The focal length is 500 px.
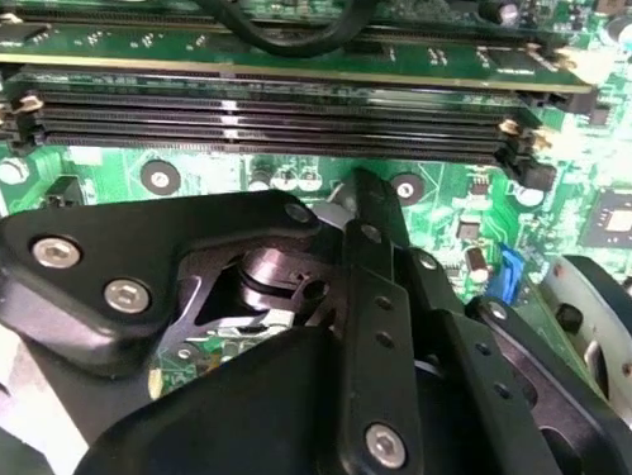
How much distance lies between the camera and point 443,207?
0.520 feet

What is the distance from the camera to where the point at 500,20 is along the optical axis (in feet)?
0.379

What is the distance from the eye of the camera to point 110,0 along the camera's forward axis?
0.125 m

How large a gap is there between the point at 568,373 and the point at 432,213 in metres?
0.069

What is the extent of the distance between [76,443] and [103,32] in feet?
0.291

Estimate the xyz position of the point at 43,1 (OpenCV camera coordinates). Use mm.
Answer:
(-68, -59, 125)

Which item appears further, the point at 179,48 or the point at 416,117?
the point at 416,117

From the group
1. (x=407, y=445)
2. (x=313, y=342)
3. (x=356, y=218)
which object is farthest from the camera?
(x=356, y=218)

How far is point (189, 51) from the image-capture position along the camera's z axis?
4.07 inches

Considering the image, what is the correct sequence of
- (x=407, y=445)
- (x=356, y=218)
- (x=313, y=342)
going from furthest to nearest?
(x=356, y=218)
(x=313, y=342)
(x=407, y=445)

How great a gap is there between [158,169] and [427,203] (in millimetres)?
83

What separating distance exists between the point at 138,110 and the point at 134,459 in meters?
0.103

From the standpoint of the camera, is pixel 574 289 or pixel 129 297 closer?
pixel 129 297

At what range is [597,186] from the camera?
0.503 ft

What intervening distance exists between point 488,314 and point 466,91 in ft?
0.195

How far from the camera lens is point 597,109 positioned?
0.452ft

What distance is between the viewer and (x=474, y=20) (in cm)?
12.7

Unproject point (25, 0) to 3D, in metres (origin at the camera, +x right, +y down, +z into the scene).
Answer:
(-0.073, -0.059, 0.125)

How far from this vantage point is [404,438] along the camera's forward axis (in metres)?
0.066

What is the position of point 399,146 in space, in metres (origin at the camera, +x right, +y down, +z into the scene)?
(0.024, -0.026, 0.141)

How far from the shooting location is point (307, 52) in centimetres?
9.8

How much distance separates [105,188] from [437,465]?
5.00 inches

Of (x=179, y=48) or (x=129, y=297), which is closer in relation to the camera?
(x=129, y=297)
